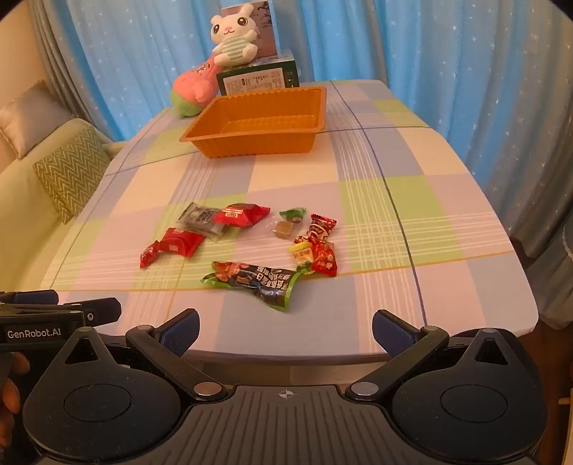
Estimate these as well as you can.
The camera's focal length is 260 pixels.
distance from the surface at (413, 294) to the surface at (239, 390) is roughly 25.9cm
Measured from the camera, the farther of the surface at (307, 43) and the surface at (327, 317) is the surface at (307, 43).
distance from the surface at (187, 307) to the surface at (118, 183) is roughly 42.1cm
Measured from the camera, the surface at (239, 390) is 5.7cm away.
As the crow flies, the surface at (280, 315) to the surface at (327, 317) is 4.9cm.
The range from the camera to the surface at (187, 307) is 30.0cm.
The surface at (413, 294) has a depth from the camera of 26.7cm.
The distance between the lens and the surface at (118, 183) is 52.9cm.
